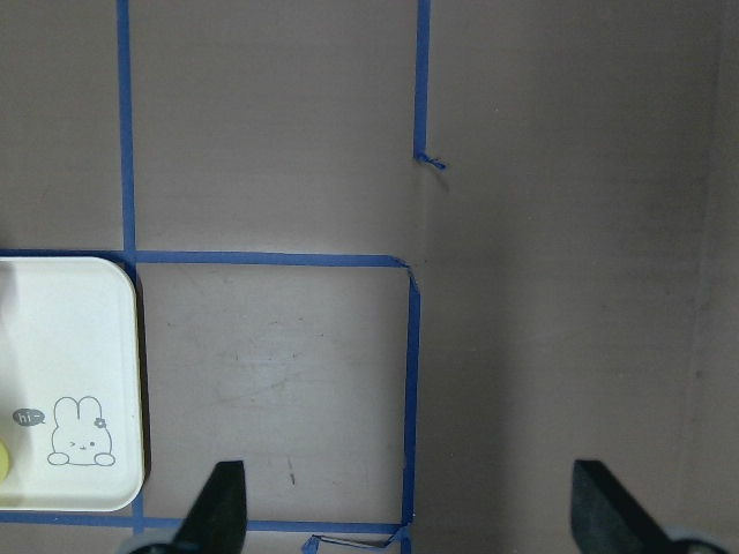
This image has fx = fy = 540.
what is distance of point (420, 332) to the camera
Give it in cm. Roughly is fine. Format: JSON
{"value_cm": 46}
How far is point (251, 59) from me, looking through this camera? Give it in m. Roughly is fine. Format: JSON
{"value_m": 0.43}
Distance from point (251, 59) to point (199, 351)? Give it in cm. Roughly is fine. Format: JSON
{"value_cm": 25}
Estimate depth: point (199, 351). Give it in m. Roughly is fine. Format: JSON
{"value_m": 0.46}
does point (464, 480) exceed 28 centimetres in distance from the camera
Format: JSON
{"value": true}
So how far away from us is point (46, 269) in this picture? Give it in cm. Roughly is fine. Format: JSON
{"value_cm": 45}
